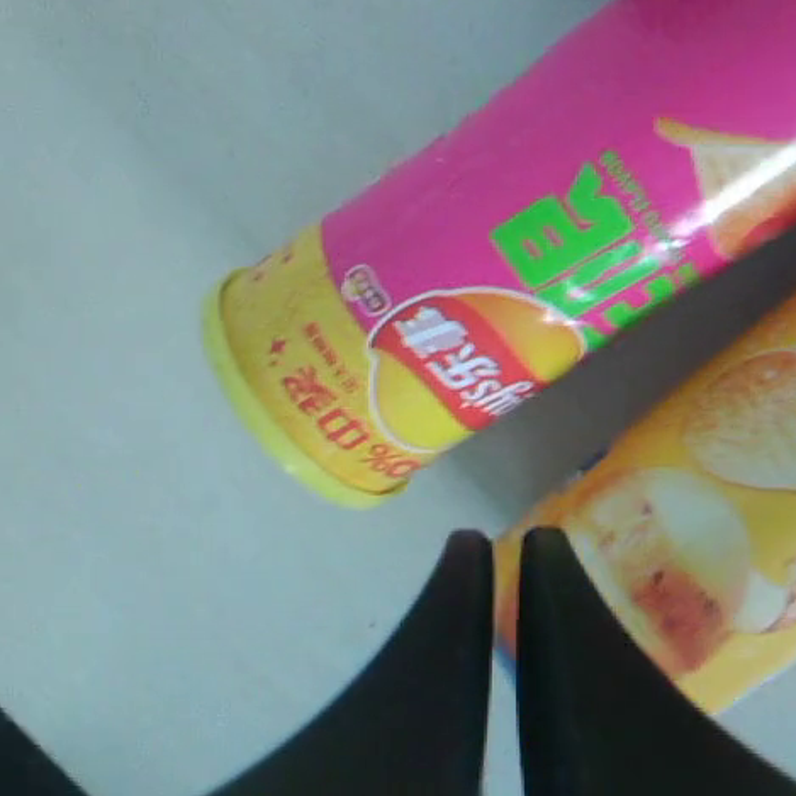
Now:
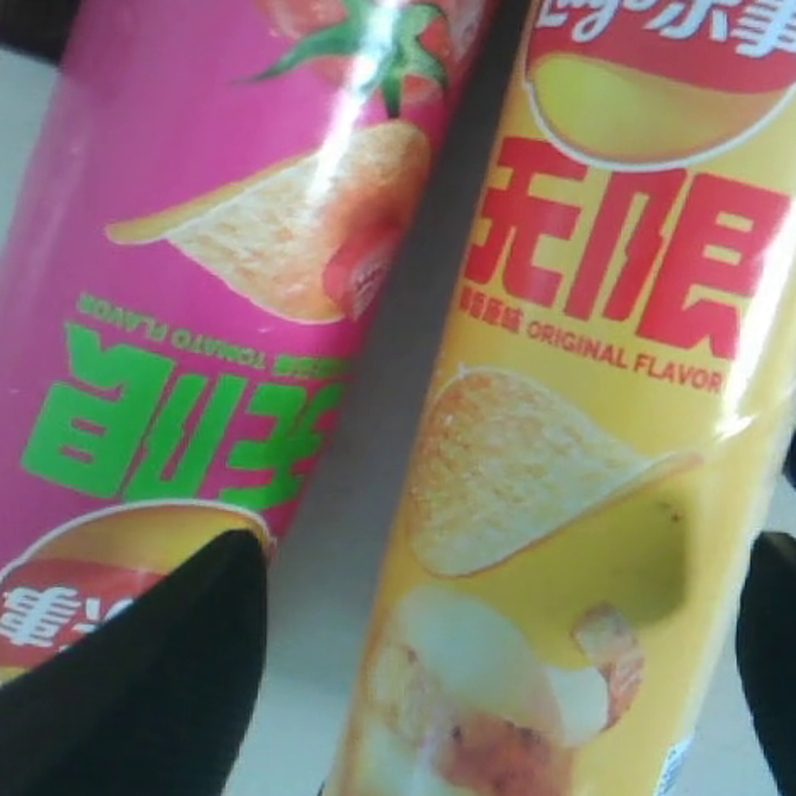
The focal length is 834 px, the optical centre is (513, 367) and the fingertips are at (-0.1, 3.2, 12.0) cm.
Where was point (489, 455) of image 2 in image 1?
out of view
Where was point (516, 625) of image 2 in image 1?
[748, 534]
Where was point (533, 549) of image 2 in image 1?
out of view
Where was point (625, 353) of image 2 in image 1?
out of view
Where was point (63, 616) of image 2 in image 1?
[446, 345]
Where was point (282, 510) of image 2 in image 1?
[591, 358]
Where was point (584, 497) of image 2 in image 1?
out of view
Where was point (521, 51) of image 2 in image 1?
out of view
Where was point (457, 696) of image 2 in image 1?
[674, 553]
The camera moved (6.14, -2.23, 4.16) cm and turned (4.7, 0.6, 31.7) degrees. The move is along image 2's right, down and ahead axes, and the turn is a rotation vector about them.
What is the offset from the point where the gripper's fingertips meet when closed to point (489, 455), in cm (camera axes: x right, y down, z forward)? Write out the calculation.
In image 1: out of view, so can't triangulate
Depth by eye ≈ 13.4 cm
Right of the camera = (x - centre x) · depth / focal length = (489 - 513) · 13.4 / 834 = -0.4 cm
Down from the camera = (y - centre y) · depth / focal length = (455 - 367) · 13.4 / 834 = 1.4 cm
Offset = (right, down, depth) - fingertips = (-0.4, 1.4, 13.4) - (-0.1, 3.2, 12.0) = (-0.3, -1.8, 1.4) cm
Between the fingers? no
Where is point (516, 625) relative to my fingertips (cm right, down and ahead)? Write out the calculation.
In image 1: (748, 534)
Lens distortion: small
Corrected for the turn = (748, 534) rotated by (-4.7, -0.6, -31.7) degrees = (814, 453)
Disparity in x = 814 - 516 = 298 px
Pixels from centre = 814 - 513 = 301 px
Depth = (focal length · move right - pixels from centre · move ahead) / disparity = (834 · 6.14 - 301 · 4.16) / 298 = (5120.76 - 1252.16) / 298 = 3868.6 / 298 = 13.0 cm
Right of the camera = (x - centre x) · depth / focal length = (516 - 513) · 13.0 / 834 = 0.0 cm
Down from the camera = (y - centre y) · depth / focal length = (625 - 367) · 13.0 / 834 = 4.0 cm
Offset = (right, down, depth) - fingertips = (0.0, 4.0, 13.0) - (-0.1, 3.2, 12.0) = (0.1, 0.8, 1.0) cm
Between the fingers? maybe
